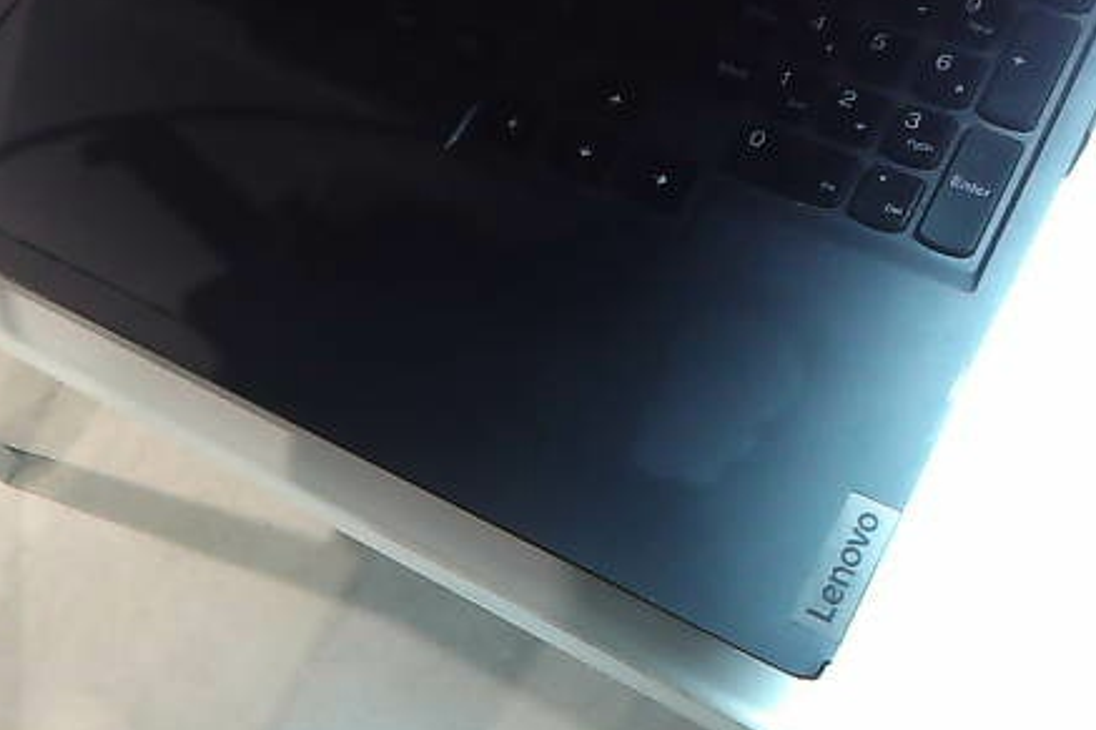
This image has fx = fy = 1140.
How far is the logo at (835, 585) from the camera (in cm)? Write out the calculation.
True span ≈ 3.1 cm
Edges: (814, 631), (876, 502)
Span in the image = √((876 − 814)² + (631 − 502)²) = 143 px
Distance = focal length × true span / span in the image = 1140 × 3.1 / 143 = 24.7 cm
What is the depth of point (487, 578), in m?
0.274
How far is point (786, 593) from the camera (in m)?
0.240
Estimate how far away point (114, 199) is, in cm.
30.8
